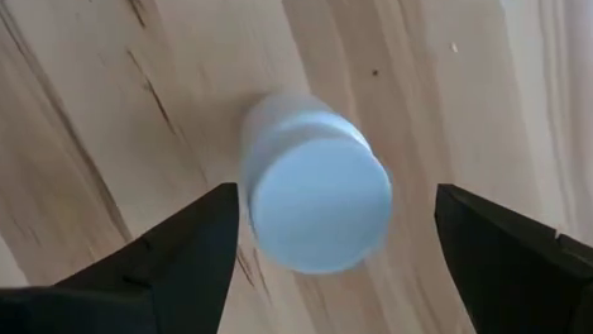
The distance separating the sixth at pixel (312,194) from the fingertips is 1.6 centimeters.
